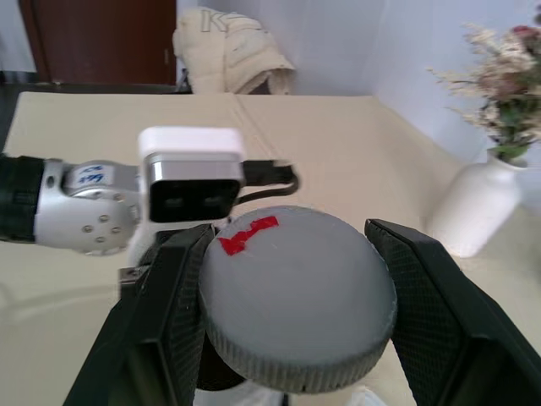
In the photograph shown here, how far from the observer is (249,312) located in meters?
0.074

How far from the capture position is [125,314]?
0.063 metres

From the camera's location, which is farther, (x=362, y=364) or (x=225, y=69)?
(x=225, y=69)

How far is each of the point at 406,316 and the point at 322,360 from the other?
0.081 feet

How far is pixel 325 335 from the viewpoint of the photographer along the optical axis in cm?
7.0

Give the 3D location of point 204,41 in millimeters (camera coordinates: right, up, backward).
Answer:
(-228, 571, -1214)

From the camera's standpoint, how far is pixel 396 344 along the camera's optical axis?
0.273 ft

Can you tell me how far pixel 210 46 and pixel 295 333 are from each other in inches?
51.04

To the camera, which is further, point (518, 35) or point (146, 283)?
point (518, 35)

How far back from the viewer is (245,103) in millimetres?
702

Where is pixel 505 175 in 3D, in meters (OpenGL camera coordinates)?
(0.282, 0.027, -0.392)

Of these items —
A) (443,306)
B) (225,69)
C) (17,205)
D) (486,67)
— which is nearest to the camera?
(443,306)

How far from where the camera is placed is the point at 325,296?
3.01 inches

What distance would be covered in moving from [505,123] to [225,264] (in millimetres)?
375

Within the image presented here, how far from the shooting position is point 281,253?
0.282 feet

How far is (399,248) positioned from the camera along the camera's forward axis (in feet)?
0.273

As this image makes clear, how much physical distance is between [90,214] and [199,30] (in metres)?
1.210

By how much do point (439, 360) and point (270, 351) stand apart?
1.29 inches

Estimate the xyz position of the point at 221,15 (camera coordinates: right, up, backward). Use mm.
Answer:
(-173, 693, -1262)

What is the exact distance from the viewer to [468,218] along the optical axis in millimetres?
423

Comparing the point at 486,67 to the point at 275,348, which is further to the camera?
the point at 486,67

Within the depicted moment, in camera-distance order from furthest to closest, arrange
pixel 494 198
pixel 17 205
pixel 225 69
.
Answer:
pixel 225 69
pixel 494 198
pixel 17 205

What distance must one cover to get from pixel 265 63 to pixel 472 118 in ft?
3.008
